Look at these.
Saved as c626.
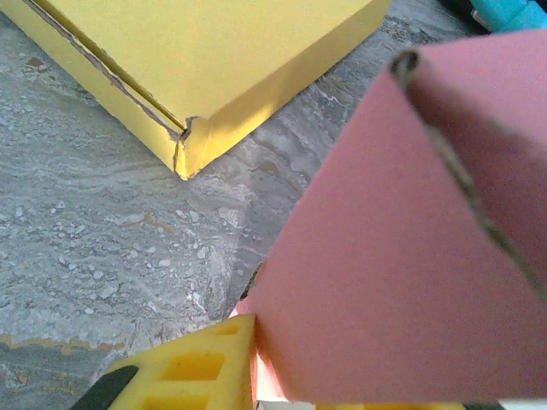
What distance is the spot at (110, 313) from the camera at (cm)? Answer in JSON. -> {"estimate_cm": 12.4}
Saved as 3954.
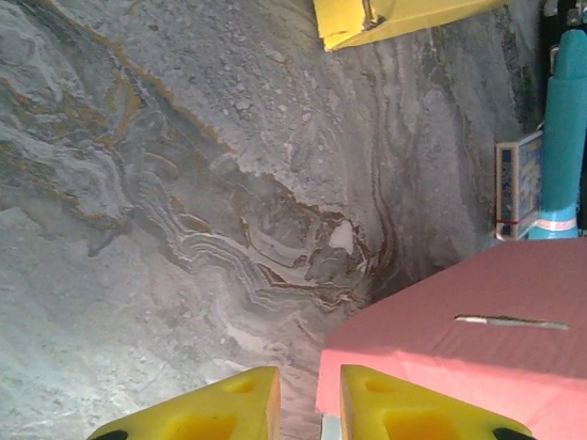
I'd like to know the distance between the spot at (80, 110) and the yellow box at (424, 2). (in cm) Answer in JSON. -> {"estimate_cm": 16.4}
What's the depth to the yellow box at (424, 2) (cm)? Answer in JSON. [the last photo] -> {"estimate_cm": 20.4}
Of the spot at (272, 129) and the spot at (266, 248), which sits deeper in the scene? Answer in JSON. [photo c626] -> {"estimate": "spot at (272, 129)"}
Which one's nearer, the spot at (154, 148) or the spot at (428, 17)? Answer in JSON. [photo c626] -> {"estimate": "spot at (154, 148)"}
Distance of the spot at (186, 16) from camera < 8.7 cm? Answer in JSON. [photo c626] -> {"estimate": false}
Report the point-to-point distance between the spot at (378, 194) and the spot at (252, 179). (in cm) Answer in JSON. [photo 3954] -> {"estimate_cm": 9.5}
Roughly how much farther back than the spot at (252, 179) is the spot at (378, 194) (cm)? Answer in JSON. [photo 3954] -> {"estimate_cm": 6.3}
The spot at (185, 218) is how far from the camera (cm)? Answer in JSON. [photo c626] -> {"estimate_cm": 14.7}
